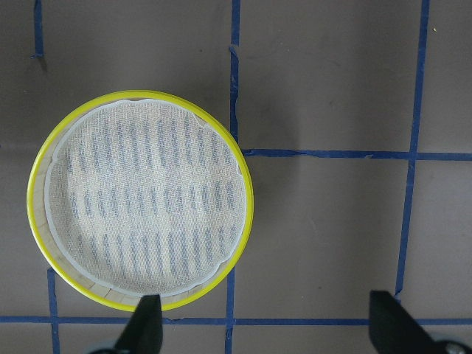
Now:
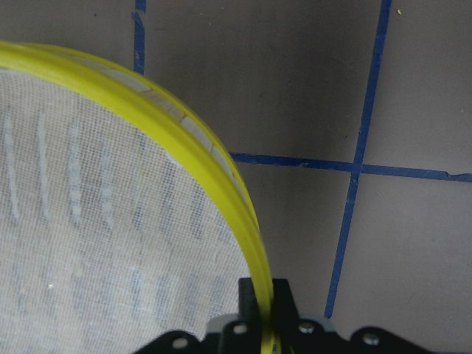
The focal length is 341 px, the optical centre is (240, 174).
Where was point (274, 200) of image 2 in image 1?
[346, 188]
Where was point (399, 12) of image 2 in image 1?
[434, 29]
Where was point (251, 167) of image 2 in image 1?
[326, 161]
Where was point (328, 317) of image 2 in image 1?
[399, 292]
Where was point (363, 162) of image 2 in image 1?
[418, 151]
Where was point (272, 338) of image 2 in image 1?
moved
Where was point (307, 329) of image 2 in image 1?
on the gripper
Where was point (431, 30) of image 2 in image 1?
[461, 41]
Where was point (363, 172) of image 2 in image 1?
[418, 159]
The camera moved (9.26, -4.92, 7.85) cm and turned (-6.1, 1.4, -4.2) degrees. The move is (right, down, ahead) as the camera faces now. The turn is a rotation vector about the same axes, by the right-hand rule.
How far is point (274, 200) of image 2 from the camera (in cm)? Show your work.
Match in image 1: (346, 188)
Lens distortion: small
With the camera's turn undone = (346, 188) rotated by (6.1, -1.4, 4.2) degrees = (337, 159)
Disparity in x = 337 - 274 = 63 px
Pixels from centre = 337 - 240 = 97 px
Depth = (focal length * move right - pixels from centre * move ahead) / disparity = (341 * 9.26 - 97 * 7.85) / 63 = (3157.66 - 761.45) / 63 = 2396.21 / 63 = 38.0 cm
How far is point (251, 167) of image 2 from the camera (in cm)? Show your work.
Match in image 1: (326, 161)
Lens distortion: small
With the camera's turn undone = (326, 161) rotated by (6.1, -1.4, 4.2) degrees = (320, 131)
Disparity in x = 320 - 251 = 69 px
Pixels from centre = 320 - 240 = 80 px
Depth = (focal length * move right - pixels from centre * move ahead) / disparity = (341 * 9.26 - 80 * 7.85) / 69 = (3157.66 - 628) / 69 = 2529.66 / 69 = 36.7 cm
